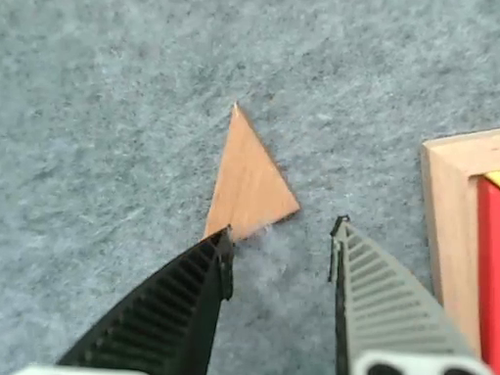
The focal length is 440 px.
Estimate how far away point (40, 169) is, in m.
0.134
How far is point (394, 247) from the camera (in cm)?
13.3
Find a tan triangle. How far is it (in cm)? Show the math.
Pixel: (249, 181)
Endpoints: (219, 170), (288, 186)
Span in pixels = sqrt((288 - 219)^2 + (186 - 170)^2) = 71 px
Actual span: about 2.1 cm
Distance from the camera = focal length * actual span / span in pixels = 440 * 2.1 / 71 = 13.0 cm
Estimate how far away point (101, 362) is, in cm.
8.1
